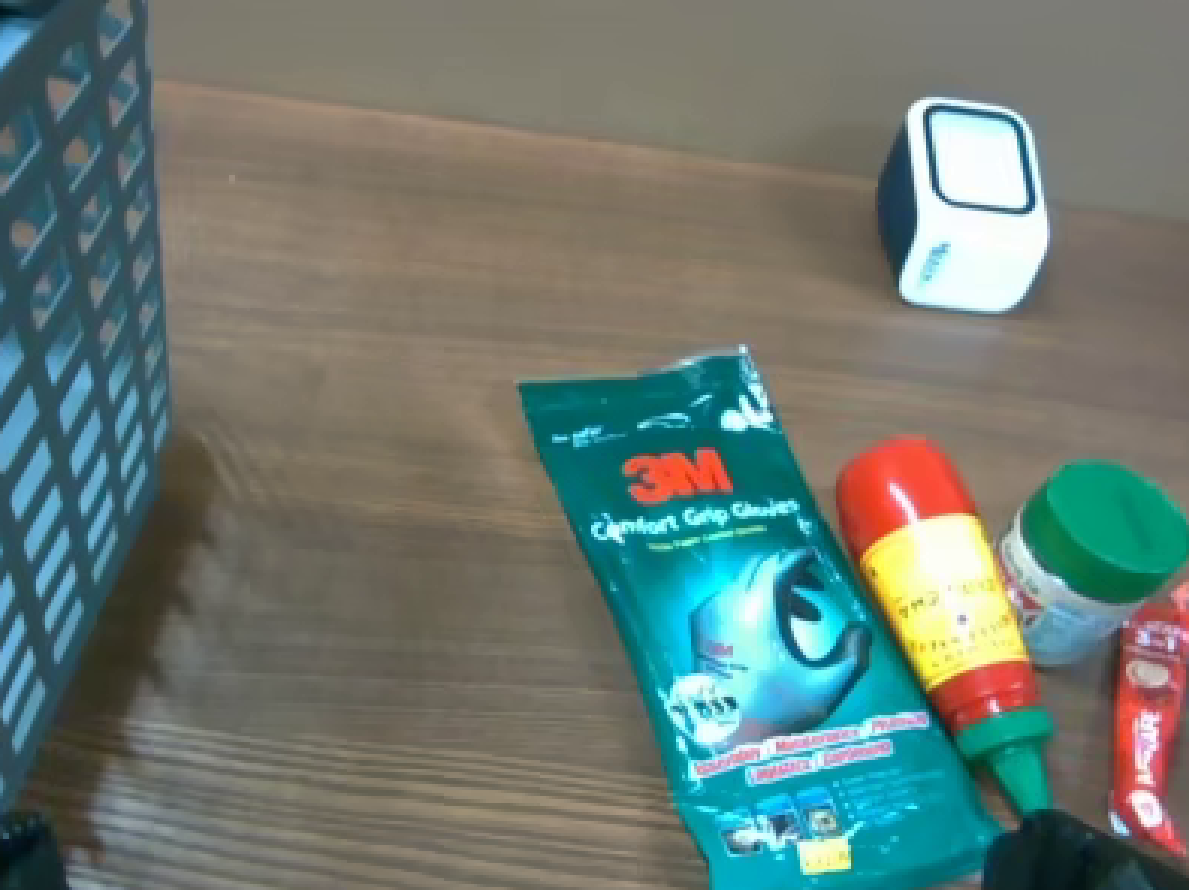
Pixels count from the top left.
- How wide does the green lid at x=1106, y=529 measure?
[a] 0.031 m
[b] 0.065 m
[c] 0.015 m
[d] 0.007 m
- [b]
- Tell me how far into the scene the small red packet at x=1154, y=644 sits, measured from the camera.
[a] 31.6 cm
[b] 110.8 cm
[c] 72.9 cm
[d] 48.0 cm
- [d]
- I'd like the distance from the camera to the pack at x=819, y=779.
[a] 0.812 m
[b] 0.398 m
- [b]
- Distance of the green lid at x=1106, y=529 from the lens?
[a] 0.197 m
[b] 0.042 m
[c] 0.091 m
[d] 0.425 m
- [d]
